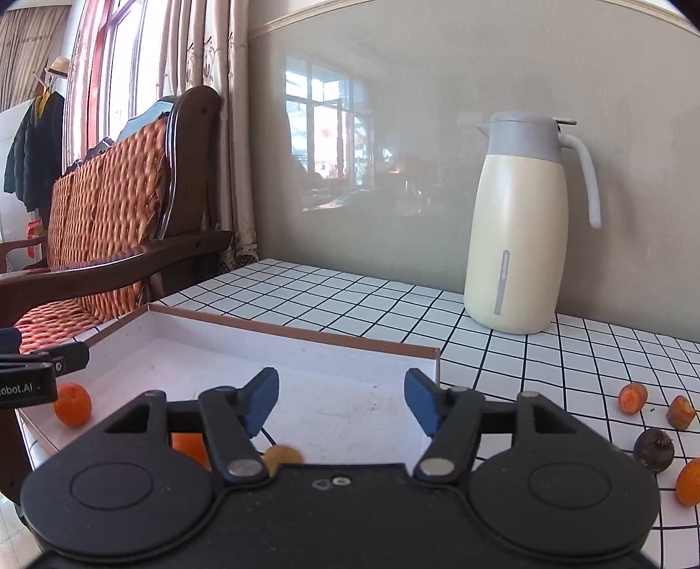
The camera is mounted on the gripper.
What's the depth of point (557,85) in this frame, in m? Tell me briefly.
Point (557,85) lies at roughly 0.336 metres from the camera.
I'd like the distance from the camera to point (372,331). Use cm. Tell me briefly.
Point (372,331) appears at a camera distance of 39.1 centimetres.
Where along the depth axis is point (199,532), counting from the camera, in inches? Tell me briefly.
Point (199,532) is at a depth of 1.5 inches.
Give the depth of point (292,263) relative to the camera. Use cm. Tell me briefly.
The z-distance from the camera to point (292,263) is 71.3 centimetres.
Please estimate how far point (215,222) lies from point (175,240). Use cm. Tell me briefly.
From point (215,222) to point (175,240) it is 14.6 centimetres.
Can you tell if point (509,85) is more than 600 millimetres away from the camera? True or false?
false
